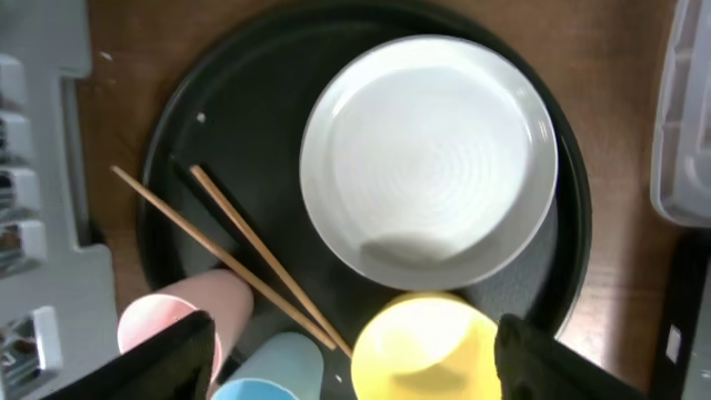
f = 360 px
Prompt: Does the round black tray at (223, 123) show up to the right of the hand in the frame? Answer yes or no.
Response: No

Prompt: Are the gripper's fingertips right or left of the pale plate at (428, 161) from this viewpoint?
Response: Left

